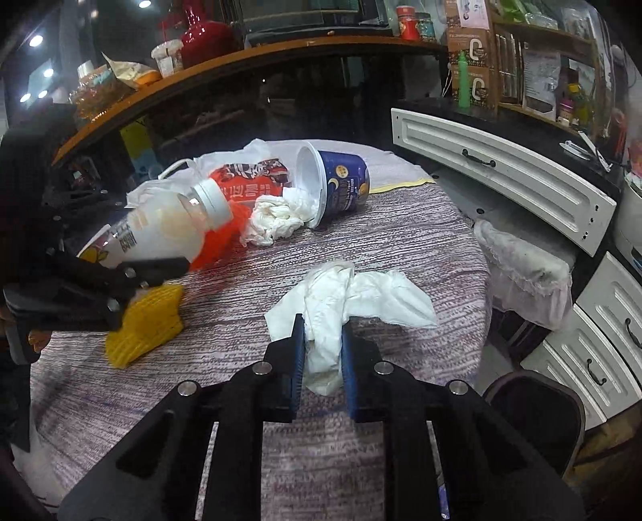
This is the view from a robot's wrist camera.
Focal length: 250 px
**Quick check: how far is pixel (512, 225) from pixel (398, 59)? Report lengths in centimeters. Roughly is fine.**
~105 centimeters

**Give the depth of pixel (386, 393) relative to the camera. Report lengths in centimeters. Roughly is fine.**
~7 centimeters

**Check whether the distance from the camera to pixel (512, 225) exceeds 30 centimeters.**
Yes

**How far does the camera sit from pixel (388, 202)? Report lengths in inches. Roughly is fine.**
~11 inches

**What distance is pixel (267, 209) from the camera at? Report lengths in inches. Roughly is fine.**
~10 inches

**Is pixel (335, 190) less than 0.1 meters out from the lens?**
No

